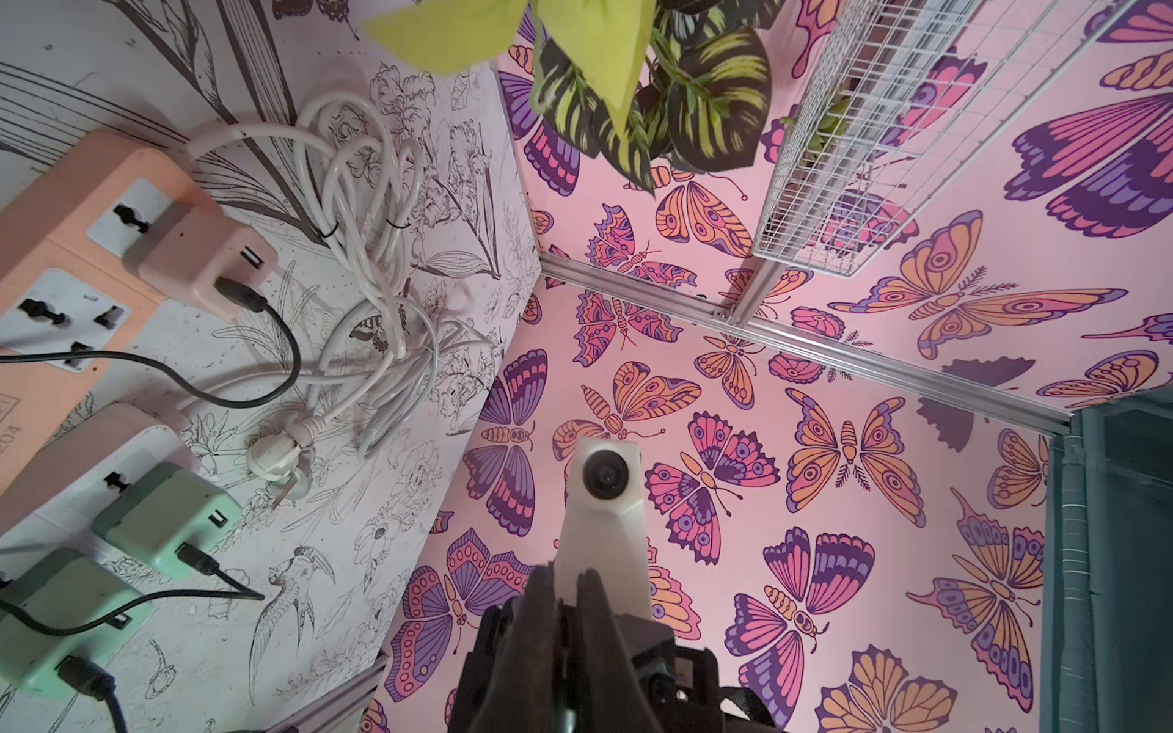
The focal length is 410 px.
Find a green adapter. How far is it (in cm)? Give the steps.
Pixel: (173, 510)
Edge pixels: (131, 486), (204, 551)
Span in the image = sqrt((204 - 131)**2 + (551 - 486)**2) = 98 px
Real span ~ 5.3 cm
Distance = focal length * real span / span in the image = 410 * 5.3 / 98 = 22.2 cm
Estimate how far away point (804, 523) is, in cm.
68.7
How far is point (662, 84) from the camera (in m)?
0.249
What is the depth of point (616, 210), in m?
0.672
